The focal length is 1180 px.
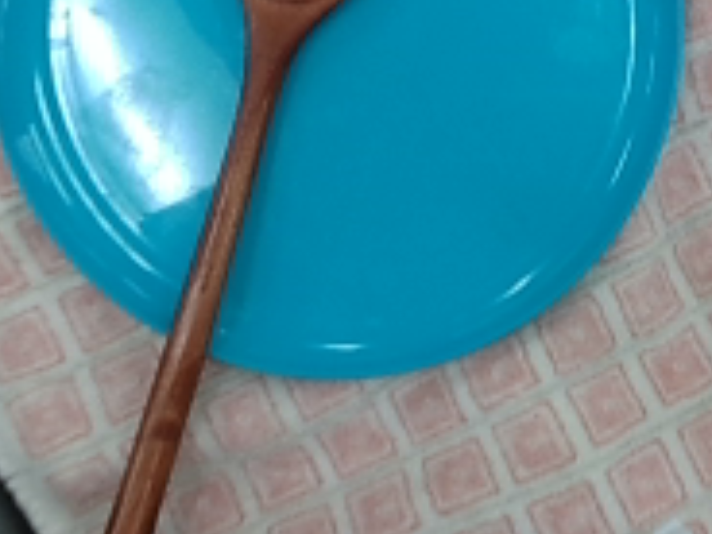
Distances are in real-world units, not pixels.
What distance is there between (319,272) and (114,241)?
2.08 inches

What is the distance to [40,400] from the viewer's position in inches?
12.57

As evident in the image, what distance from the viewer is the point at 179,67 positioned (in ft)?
1.014

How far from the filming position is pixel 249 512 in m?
0.320

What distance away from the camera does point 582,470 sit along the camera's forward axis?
0.303 metres

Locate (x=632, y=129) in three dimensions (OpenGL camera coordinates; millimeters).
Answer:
(70, 35, -296)

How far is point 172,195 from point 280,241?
30 millimetres

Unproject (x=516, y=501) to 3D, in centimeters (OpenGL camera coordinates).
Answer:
(4.2, -6.1, -30.6)

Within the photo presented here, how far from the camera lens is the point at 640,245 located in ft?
0.998

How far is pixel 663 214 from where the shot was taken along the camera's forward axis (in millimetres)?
306

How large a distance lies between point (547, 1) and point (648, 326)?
0.291 ft

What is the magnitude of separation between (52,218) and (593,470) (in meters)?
0.153

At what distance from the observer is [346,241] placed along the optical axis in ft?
1.009

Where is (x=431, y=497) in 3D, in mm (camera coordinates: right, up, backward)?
(20, -61, -311)

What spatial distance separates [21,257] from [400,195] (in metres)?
0.101

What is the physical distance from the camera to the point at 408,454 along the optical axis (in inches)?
12.38

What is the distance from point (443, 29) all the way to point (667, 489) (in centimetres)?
13.3

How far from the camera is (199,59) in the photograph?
309 millimetres
